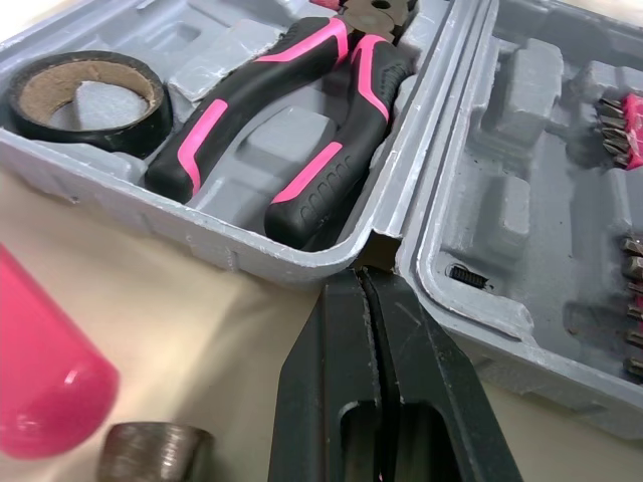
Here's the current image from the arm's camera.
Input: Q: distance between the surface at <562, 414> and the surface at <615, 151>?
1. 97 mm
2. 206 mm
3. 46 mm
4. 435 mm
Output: 1.
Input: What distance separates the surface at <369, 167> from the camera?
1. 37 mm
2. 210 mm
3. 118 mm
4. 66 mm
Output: 3.
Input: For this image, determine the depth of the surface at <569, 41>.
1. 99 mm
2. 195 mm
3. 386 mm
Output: 2.
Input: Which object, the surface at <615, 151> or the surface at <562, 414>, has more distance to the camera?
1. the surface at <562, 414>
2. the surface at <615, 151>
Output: 2.
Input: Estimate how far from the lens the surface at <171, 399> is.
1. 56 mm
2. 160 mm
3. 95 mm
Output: 3.
